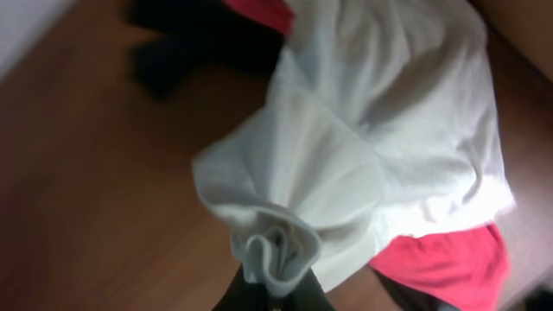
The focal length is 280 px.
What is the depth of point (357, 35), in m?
0.362
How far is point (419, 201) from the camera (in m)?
0.358
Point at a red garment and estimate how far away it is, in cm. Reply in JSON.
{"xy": [441, 264], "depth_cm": 38.1}
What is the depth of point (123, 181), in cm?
44.6
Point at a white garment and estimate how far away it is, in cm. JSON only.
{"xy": [390, 130], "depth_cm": 34.1}
